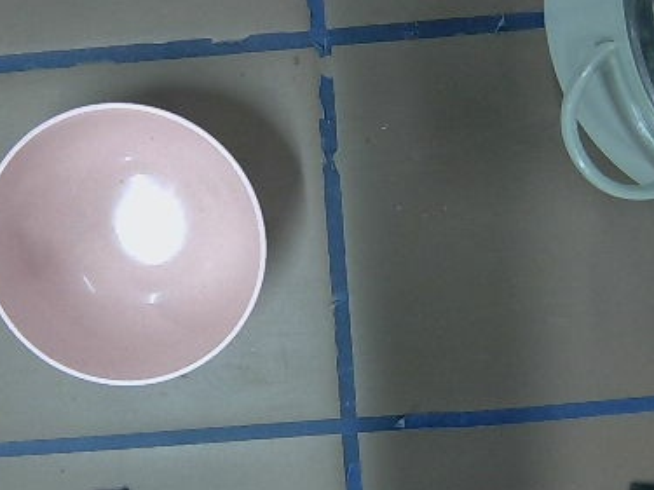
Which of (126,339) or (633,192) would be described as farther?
(126,339)

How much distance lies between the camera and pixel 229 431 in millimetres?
509

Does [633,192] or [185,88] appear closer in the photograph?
[633,192]

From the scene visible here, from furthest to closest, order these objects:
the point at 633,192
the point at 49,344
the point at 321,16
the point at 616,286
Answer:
the point at 616,286 > the point at 321,16 > the point at 49,344 > the point at 633,192

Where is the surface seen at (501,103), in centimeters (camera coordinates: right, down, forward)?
(10.1, -8.2, 47.1)

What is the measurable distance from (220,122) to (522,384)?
0.244 meters

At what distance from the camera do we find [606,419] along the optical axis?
1.668ft

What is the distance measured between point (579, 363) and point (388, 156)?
0.174 meters

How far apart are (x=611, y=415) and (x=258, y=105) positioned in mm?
288

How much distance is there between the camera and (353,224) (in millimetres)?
485

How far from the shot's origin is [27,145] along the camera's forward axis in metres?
0.407

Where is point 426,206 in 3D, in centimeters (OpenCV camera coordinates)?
(5.9, -2.3, 48.3)

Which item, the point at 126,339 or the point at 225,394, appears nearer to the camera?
the point at 126,339

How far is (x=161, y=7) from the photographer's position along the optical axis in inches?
18.11

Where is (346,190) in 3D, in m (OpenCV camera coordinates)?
(0.011, -0.032, 0.481)

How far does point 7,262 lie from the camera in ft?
1.422

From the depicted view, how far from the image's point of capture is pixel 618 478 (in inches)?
20.31

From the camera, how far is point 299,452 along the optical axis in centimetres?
51.2

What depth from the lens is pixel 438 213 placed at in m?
0.483

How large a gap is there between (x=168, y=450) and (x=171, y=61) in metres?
0.241

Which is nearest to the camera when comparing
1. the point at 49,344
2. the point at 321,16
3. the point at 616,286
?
the point at 49,344

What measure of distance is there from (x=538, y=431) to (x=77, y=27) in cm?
37.0

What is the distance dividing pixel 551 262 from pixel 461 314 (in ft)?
0.205
